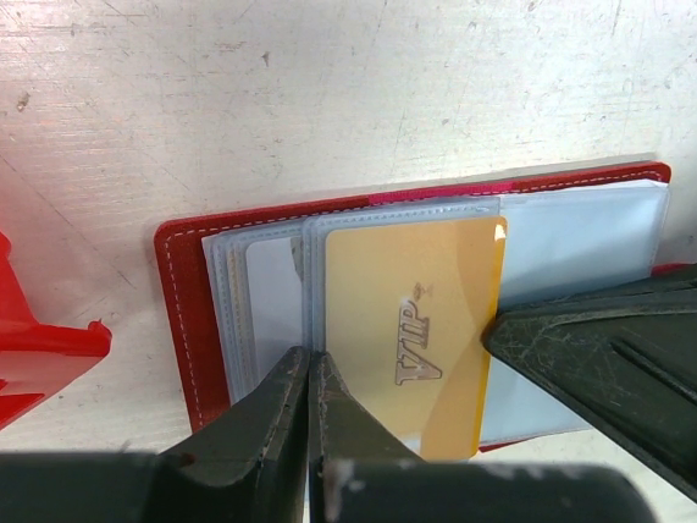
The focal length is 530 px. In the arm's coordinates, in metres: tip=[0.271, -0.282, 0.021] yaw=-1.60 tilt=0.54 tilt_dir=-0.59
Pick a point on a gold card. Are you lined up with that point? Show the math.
Gold card: pixel (414, 274)
Spot straight below the gripper: (297, 337)
Offset right in the image ≈ 0.033 m
Offset up in the image ≈ 0.020 m
Image right, in the arm's axes = (cos(yaw), sin(yaw)) = (cos(-1.60), sin(-1.60)) = (-0.029, -1.000)
Image up, in the arm's axes = (-sin(yaw), cos(yaw)) = (1.000, -0.029)
Move = offset right · image right + offset up · image up = 0.033 · (-0.029, -1.000) + 0.020 · (1.000, -0.029) = (0.019, -0.034) m
New position = tip + move = (0.271, -0.282) + (0.019, -0.034) = (0.290, -0.316) m
Length of the move = √(0.019² + (-0.034)²) = 0.039 m
Lined up (within 0.02 m)? 0.039 ≥ 0.02, so no
